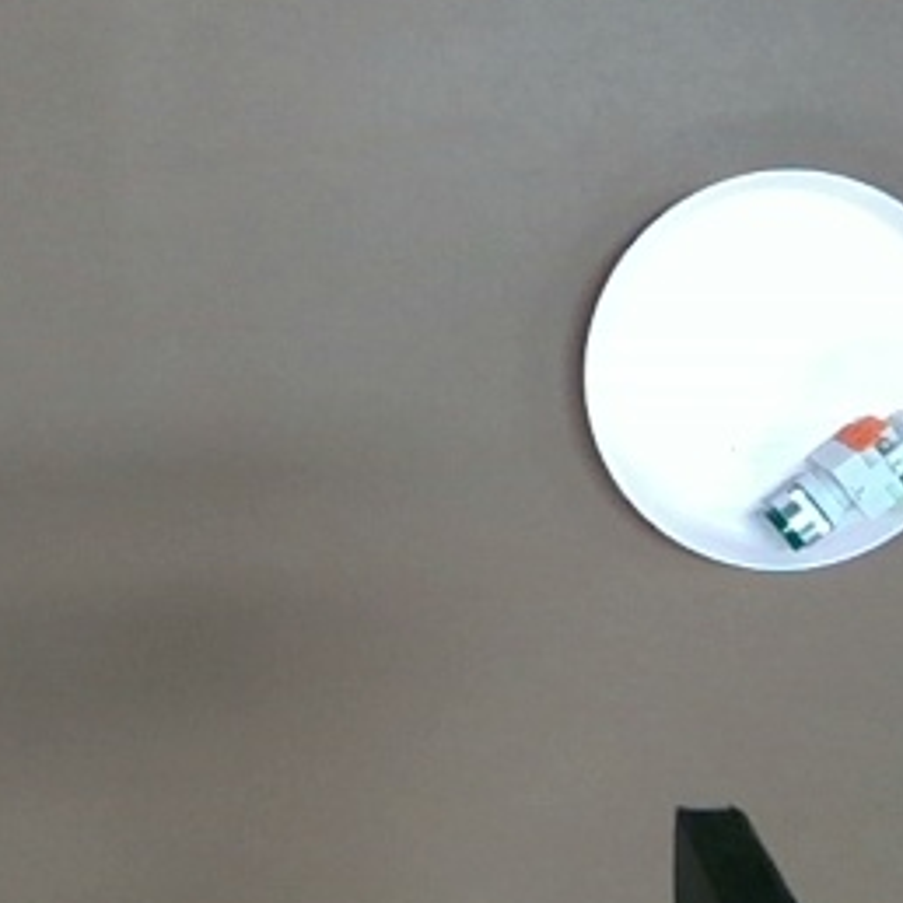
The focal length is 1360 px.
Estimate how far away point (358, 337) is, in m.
0.637
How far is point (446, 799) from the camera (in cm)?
65.7
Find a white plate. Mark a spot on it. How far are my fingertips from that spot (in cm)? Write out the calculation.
Where the fingertips would meet: pixel (276, 838), depth ≈ 16.4 cm
White plate: pixel (789, 302), depth ≈ 63.0 cm
Ahead = object depth - fingertip depth = 63.0 - 16.4 = 46.6 cm
Right of the fingertips ≈ 20.8 cm
Down from the fingertips ≈ -8.0 cm
Total distance = √(ahead² + right² + down²) = √(46.6² + 20.8² + (-8.0)²) = 51.7 cm
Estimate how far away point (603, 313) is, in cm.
62.3
